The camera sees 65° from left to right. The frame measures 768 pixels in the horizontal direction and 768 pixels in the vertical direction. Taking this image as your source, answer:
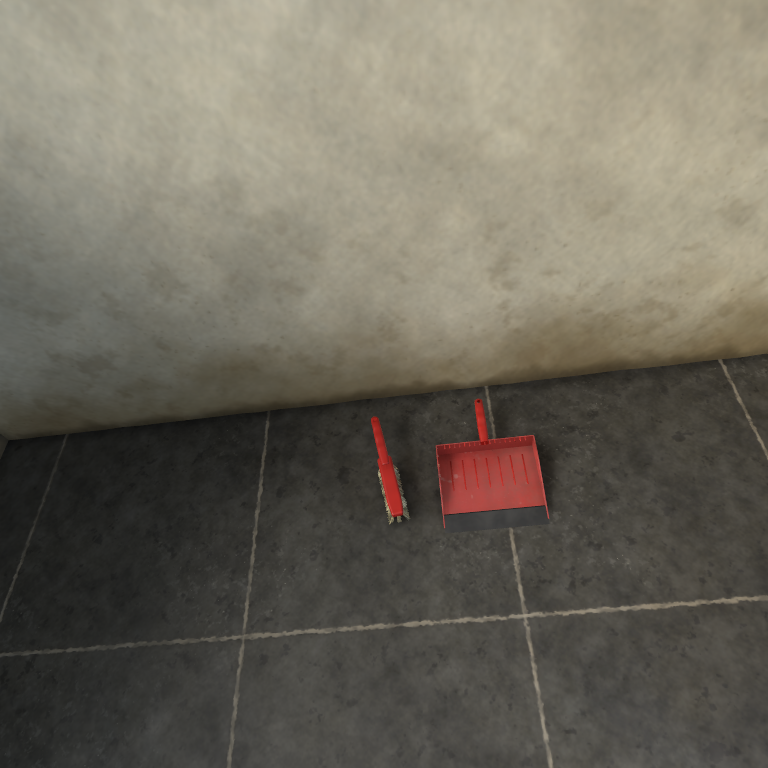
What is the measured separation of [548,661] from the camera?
120.7 centimetres

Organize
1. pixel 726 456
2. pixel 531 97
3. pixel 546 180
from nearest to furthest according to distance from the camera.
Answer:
pixel 531 97, pixel 546 180, pixel 726 456

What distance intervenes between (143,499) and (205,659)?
18.92 inches

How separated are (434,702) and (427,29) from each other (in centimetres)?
122.0

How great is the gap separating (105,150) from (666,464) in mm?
1378

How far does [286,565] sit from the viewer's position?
141.9cm

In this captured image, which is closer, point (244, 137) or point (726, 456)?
point (244, 137)

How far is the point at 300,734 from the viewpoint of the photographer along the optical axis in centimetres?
119.3

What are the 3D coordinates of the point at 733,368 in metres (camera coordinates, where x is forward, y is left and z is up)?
(1.569, -0.918, 0.041)

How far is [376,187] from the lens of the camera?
1.159 m

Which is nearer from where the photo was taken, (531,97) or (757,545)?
(531,97)

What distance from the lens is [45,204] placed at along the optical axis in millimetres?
1170

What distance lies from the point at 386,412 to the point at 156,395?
2.089ft

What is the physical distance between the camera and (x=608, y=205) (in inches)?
47.51

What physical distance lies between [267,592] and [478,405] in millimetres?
688

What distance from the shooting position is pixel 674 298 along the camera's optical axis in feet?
4.638

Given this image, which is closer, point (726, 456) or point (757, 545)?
point (757, 545)

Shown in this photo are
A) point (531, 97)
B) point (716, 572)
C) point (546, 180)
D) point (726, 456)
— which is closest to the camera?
point (531, 97)

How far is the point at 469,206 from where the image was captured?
3.931 ft

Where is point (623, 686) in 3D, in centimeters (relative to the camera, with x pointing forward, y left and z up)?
(116.0, -46.5, -58.7)

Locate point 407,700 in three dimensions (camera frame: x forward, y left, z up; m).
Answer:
(1.202, -0.047, -0.637)

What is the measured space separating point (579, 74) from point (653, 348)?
30.98 inches

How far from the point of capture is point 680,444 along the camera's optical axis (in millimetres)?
1458
